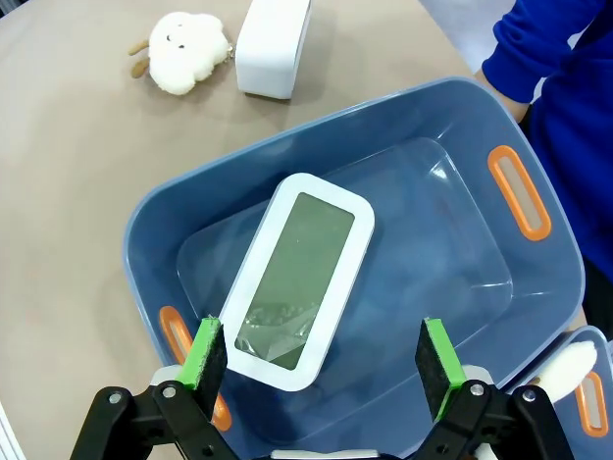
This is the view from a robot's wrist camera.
The surface at (262, 406) has a depth from the camera of 25 cm.
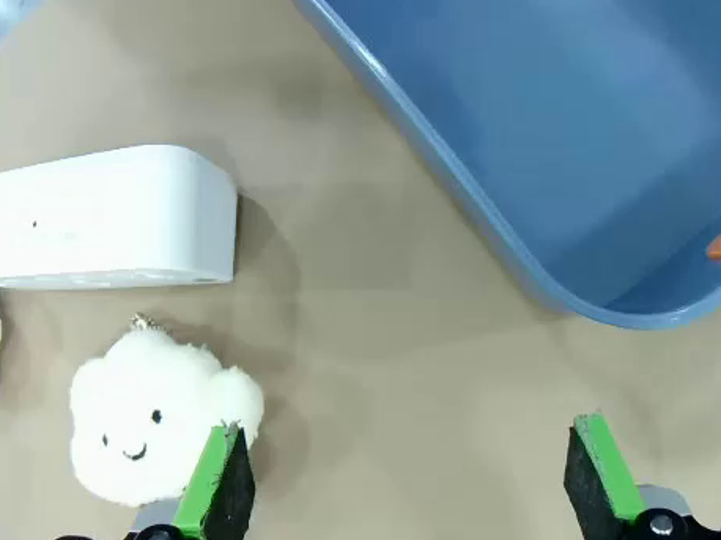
The smiling cloud plush at (153, 416) has a depth from the camera of 22 cm.
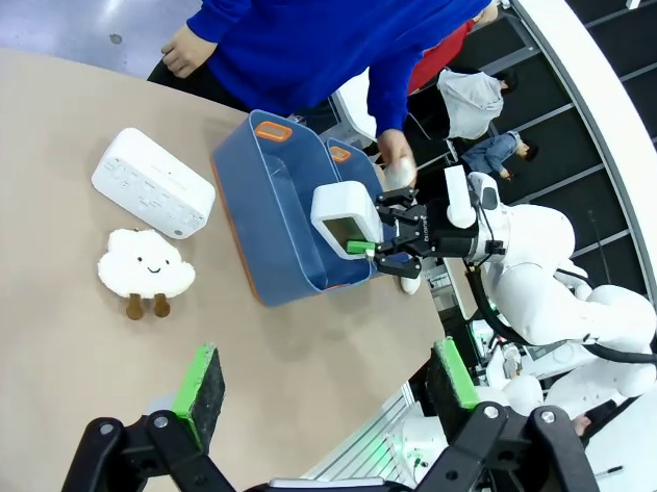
The surface at (473, 356) has a depth from the camera of 189 cm.
